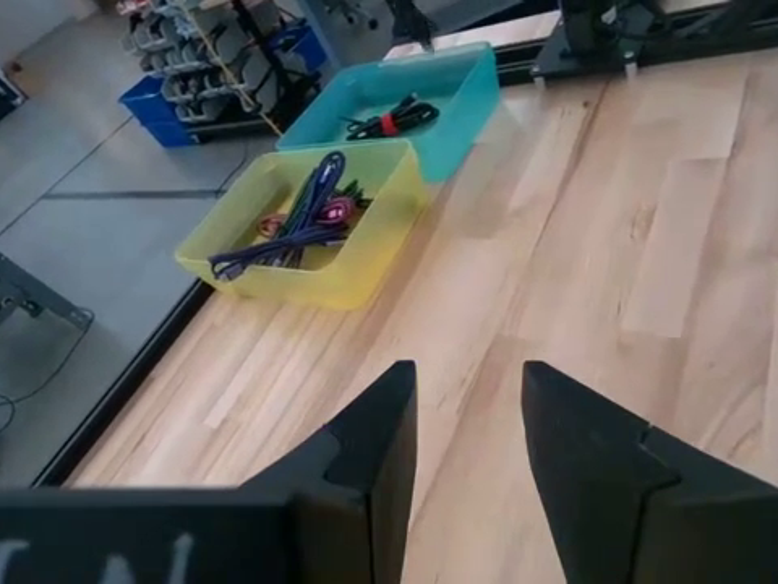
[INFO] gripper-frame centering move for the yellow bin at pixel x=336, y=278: 9.1 cm to the left, 8.9 cm down.
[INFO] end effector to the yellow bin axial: 35.1 cm.
